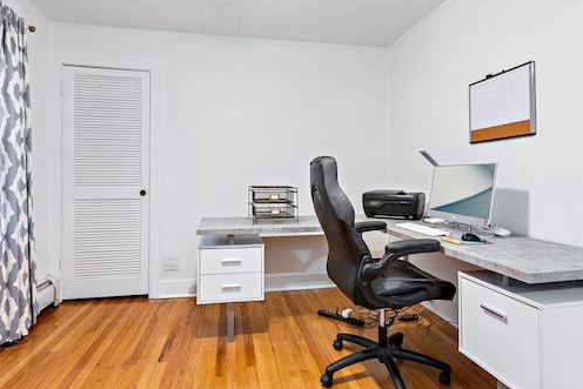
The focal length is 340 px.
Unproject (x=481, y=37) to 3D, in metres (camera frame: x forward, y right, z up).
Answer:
(2.16, 1.25, 1.04)

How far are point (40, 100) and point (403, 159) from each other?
10.4 ft

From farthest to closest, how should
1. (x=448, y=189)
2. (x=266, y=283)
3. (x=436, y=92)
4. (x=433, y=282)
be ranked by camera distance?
(x=266, y=283), (x=436, y=92), (x=448, y=189), (x=433, y=282)

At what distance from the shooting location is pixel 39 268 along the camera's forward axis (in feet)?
8.96

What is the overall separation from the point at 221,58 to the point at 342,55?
119cm

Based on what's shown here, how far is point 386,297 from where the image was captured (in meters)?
1.66

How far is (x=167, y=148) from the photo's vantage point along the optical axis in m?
3.03

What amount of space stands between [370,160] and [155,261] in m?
2.26

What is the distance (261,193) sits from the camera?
9.74 feet

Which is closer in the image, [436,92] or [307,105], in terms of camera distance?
[436,92]

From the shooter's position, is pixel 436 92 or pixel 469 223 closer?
pixel 469 223

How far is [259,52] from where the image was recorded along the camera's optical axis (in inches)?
123

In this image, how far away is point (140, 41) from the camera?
115 inches

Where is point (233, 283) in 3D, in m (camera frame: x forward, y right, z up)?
(2.24, -0.38, -0.58)

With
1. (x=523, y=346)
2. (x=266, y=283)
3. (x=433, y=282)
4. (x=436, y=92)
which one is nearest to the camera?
(x=523, y=346)

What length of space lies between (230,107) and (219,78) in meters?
0.29

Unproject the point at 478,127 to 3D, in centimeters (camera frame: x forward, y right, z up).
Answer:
(221, 125, 45)

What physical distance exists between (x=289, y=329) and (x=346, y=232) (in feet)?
3.78

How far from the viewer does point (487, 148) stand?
7.11ft

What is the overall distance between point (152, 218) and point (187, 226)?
0.31m

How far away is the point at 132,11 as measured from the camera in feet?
8.46

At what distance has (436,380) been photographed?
6.11 feet

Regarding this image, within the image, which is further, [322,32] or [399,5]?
[322,32]
